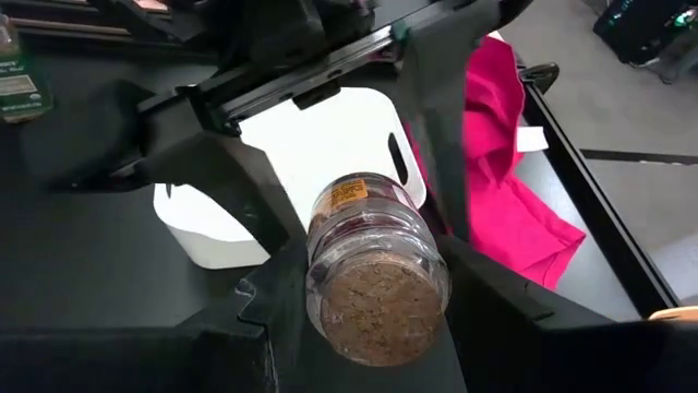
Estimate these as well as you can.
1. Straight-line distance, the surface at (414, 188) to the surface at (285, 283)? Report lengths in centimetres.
22.7 cm
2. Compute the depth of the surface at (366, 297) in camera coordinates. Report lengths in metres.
0.082 m
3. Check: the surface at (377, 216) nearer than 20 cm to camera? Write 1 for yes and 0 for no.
1
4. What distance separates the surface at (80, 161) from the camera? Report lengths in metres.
0.106 m
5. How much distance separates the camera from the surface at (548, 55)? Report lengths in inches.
90.5 in
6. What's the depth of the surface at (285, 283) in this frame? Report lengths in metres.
0.074 m
